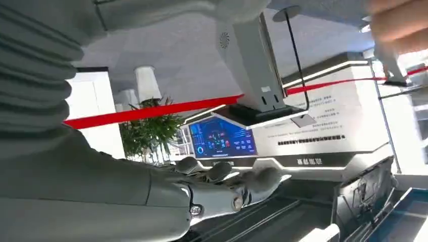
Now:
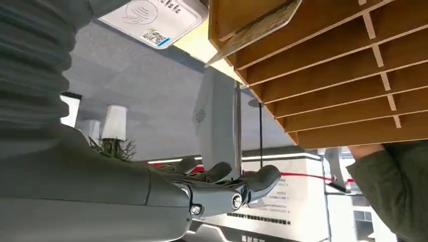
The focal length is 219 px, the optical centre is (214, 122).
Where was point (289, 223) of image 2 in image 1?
[343, 137]
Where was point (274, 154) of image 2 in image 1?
[315, 71]
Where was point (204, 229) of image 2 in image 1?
[260, 163]
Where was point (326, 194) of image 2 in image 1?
[381, 99]
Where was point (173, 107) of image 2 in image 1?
[196, 50]
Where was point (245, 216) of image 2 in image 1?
[296, 141]
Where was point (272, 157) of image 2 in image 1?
[314, 76]
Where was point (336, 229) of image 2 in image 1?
[397, 132]
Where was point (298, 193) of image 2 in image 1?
[348, 106]
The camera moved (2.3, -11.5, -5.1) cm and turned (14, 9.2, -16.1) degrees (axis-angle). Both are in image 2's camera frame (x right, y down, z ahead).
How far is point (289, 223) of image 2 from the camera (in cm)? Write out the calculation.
Match in image 1: (343, 137)
Lens distortion: small
With the camera's turn undone = (343, 137) rotated by (-14, -9.2, 16.1) degrees = (290, 220)
Parallax in y = 220 - 223 = -3 px, too small to triangulate
Estimated depth: about 512.5 cm
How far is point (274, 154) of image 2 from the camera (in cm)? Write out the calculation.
Match in image 1: (315, 71)
Lens distortion: small
With the camera's turn undone = (315, 71) rotated by (-14, -9.2, 16.1) degrees = (276, 149)
Parallax in y = 149 - 154 = -5 px, too small to triangulate
Estimated depth: about 575.7 cm
